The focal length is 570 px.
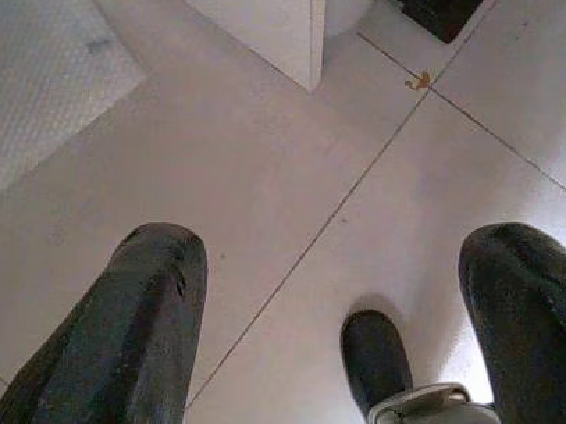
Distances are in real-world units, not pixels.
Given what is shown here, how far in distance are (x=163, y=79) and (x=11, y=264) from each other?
27.7 cm

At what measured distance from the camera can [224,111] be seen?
25.81 inches

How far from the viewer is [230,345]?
0.647 m

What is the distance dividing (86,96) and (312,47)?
11.69 inches

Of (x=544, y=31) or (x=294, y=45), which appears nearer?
(x=294, y=45)

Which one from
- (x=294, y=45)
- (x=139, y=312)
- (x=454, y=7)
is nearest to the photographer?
(x=139, y=312)

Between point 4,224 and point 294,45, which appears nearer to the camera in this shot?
point 294,45

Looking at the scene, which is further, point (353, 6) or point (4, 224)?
point (4, 224)

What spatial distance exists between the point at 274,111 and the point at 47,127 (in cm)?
26.1

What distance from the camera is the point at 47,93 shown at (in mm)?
657

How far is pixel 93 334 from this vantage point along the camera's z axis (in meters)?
0.066

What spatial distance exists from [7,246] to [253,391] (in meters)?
0.330

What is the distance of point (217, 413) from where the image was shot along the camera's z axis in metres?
0.645

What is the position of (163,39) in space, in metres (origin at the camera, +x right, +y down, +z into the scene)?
(-0.138, -0.199, 0.658)

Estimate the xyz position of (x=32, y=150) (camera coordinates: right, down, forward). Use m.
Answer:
(-0.287, -0.070, 0.657)

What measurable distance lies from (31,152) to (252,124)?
25.6 cm

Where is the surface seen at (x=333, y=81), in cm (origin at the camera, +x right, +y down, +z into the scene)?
(5.8, -15.1, 65.2)

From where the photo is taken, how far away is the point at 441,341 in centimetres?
63.8

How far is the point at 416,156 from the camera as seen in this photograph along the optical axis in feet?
2.120

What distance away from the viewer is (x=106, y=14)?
658 mm

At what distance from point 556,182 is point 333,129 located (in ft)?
0.863

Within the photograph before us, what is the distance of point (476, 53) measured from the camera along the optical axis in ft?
2.122

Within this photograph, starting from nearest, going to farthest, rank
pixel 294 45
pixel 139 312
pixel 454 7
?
pixel 139 312
pixel 294 45
pixel 454 7
